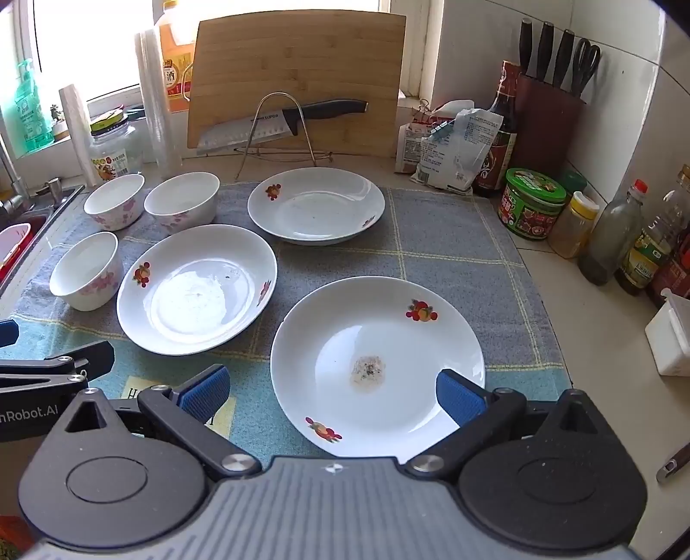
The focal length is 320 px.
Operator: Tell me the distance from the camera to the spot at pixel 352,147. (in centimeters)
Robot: ~45.9 centimeters.
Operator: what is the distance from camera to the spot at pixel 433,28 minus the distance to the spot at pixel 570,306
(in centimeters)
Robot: ~7.6 centimeters.
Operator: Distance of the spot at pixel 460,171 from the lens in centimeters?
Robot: ~45.7 centimeters.
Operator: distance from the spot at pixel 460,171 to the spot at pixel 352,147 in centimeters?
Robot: ~17.5 centimeters.
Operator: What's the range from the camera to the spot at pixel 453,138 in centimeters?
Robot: ~43.8 centimeters.
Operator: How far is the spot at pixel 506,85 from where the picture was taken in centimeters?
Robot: ~35.9 centimeters.
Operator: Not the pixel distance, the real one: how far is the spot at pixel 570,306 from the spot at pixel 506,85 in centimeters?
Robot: ~33.7 centimeters.
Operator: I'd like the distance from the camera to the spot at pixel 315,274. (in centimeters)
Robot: ~35.8 centimeters.
